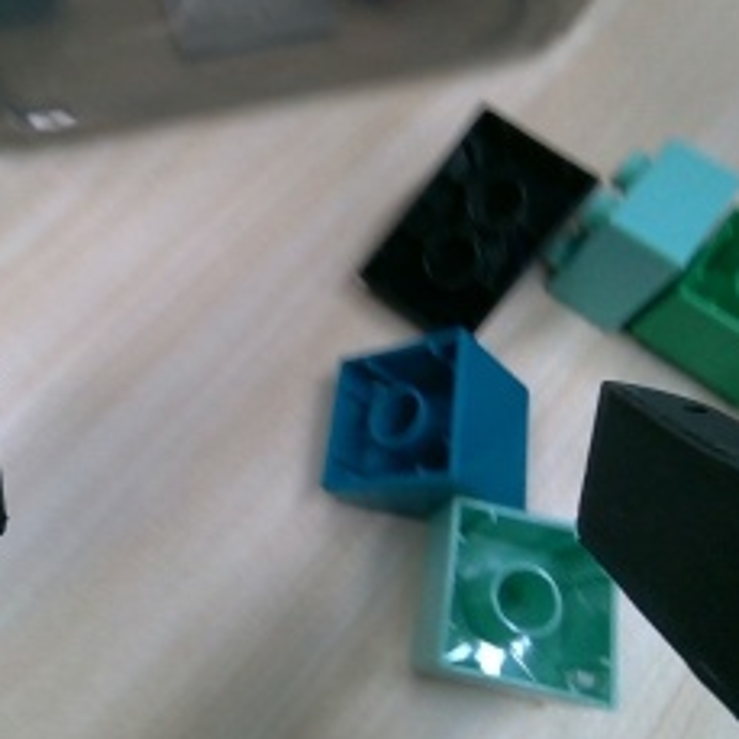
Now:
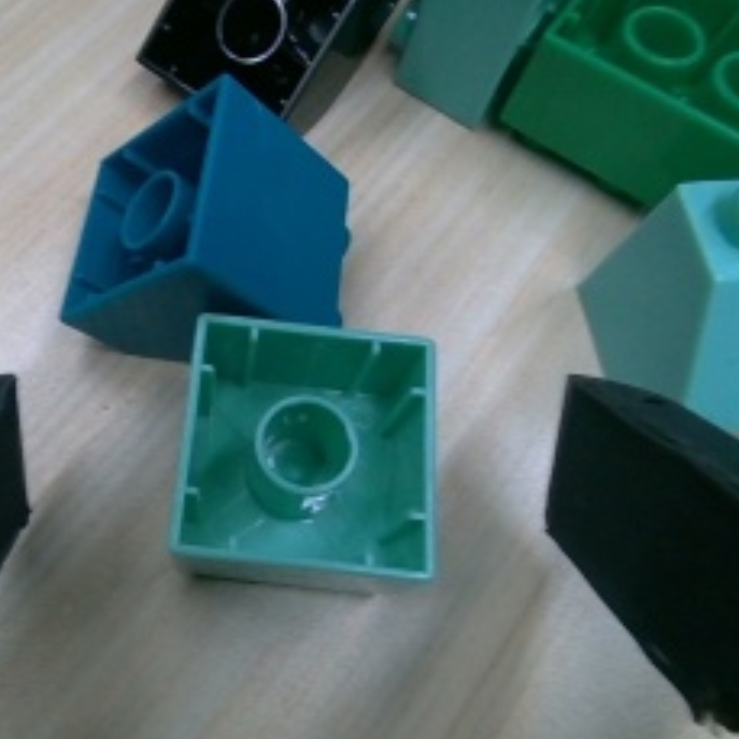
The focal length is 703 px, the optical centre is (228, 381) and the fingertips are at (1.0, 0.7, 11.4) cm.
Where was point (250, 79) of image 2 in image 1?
[451, 300]
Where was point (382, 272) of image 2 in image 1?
[544, 448]
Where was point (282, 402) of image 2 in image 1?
[508, 565]
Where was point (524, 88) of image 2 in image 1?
[655, 317]
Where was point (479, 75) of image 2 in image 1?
[619, 302]
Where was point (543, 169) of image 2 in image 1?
[663, 368]
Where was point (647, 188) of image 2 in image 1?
out of view
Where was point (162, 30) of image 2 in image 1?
[381, 256]
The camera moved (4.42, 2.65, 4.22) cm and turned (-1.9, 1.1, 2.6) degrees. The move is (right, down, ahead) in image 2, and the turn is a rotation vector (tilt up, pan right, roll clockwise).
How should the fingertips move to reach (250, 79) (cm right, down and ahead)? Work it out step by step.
In image 1: (451, 300)
Lens distortion: small
Without the rotation = (451, 300) rotated by (1.9, -1.1, -2.6) degrees = (433, 267)
Shift in y = 267 - 79 = 188 px
Pixels from centre = 267 - 381 = -114 px
Depth = (focal length · move down - pixels from centre · move ahead) / shift = (703 · 2.65 - (-114) · 4.22) / 188 = (1862.95 - (-481.08)) / 188 = 2344.03 / 188 = 12.5 cm
Right of the camera = (x - centre x) · depth / focal length = (250 - 228) · 12.5 / 703 = 0.4 cm
Down from the camera = (y - centre y) · depth / focal length = (79 - 381) · 12.5 / 703 = -5.4 cm
From the fingertips = (right, down, depth) - fingertips = (0.4, -5.4, 12.5) - (1.0, 0.7, 11.4) = (-0.6, -6.1, 1.1) cm
If I closed now, would that point be between the fingertips? no
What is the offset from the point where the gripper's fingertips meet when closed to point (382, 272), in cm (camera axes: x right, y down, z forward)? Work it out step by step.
In image 1: (544, 448)
Lens distortion: small
Without the rotation = (544, 448) rotated by (1.9, -1.1, -2.6) degrees = (529, 410)
Shift in x = 529 - 382 = 147 px
Pixels from centre = 529 - 228 = 301 px
Depth = (focal length · move right - pixels from centre · move ahead) / shift = (703 · 4.42 - 301 · 4.22) / 147 = (3107.26 - 1270.22) / 147 = 1837.04 / 147 = 12.5 cm
Right of the camera = (x - centre x) · depth / focal length = (382 - 228) · 12.5 / 703 = 2.7 cm
Down from the camera = (y - centre y) · depth / focal length = (272 - 381) · 12.5 / 703 = -1.9 cm
From the fingertips = (right, down, depth) - fingertips = (2.7, -1.9, 12.5) - (1.0, 0.7, 11.4) = (1.7, -2.6, 1.1) cm
If I closed now, would that point be between the fingertips? no
